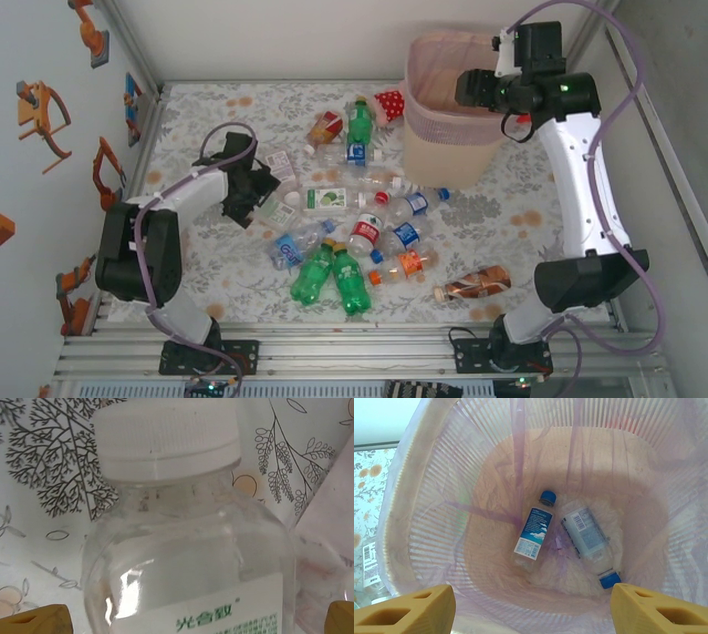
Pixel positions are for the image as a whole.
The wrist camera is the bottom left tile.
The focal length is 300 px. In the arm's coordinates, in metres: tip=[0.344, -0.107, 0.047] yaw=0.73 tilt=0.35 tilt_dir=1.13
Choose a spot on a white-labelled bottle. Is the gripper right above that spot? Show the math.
White-labelled bottle: pixel (187, 574)
Going straight down, the gripper lands at: (198, 617)
Offset right in the picture ≈ -0.005 m
Offset up in the picture ≈ 0.019 m
Picture right, in the arm's axes = (cos(yaw), sin(yaw)) = (cos(0.73), sin(0.73)) = (0.745, 0.667)
Picture up, in the arm's axes = (-sin(yaw), cos(yaw)) = (-0.667, 0.745)
Move = offset right × picture right + offset up × picture up = -0.005 × (0.745, 0.667) + 0.019 × (-0.667, 0.745) = (-0.016, 0.011) m
Target = tip + move = (0.344, -0.107) + (-0.016, 0.011) = (0.328, -0.096) m
Distance to move = √((-0.016)² + 0.011²) = 0.019 m
Lined up (within 0.02 m)? 0.019 < 0.02, so yes
